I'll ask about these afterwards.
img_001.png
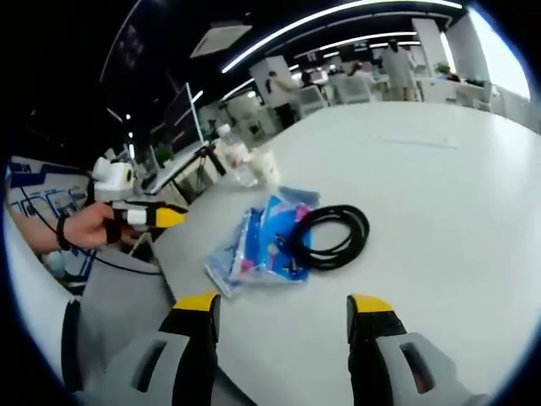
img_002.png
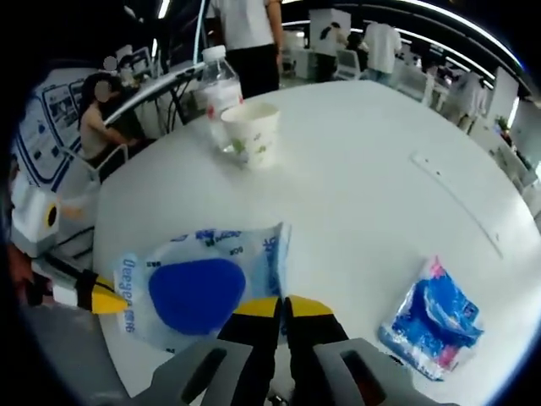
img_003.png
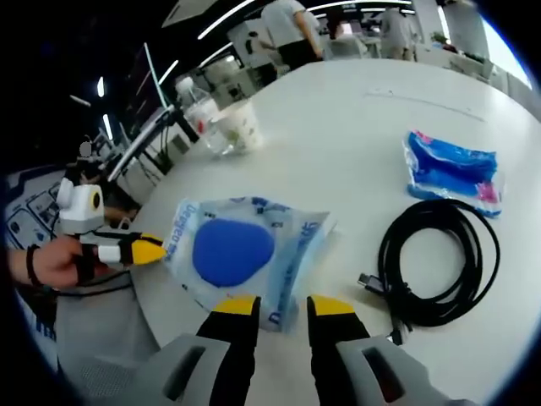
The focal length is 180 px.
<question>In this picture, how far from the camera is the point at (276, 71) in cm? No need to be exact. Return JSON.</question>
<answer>{"result_cm": 225}</answer>
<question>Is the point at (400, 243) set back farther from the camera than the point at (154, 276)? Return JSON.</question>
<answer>{"result": false}</answer>
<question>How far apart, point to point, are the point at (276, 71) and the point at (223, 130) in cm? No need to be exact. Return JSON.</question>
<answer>{"result_cm": 291}</answer>
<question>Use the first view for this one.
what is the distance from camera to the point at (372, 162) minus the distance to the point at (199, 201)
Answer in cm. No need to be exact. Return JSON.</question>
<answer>{"result_cm": -23}</answer>
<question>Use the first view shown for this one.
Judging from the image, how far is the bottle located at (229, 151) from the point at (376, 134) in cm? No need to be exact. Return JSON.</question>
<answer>{"result_cm": 42}</answer>
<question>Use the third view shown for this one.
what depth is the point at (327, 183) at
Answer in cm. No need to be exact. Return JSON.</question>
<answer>{"result_cm": 19}</answer>
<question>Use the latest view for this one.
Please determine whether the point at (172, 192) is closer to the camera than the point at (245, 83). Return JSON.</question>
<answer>{"result": true}</answer>
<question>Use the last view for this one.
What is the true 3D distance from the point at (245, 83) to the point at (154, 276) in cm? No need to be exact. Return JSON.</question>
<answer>{"result_cm": 389}</answer>
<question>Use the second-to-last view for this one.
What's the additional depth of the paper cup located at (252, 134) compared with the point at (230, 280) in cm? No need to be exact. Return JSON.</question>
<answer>{"result_cm": 4}</answer>
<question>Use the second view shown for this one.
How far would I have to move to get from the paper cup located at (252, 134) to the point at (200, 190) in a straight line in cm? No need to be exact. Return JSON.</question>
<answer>{"result_cm": 11}</answer>
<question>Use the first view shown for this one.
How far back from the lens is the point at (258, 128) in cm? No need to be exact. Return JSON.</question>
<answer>{"result_cm": 397}</answer>
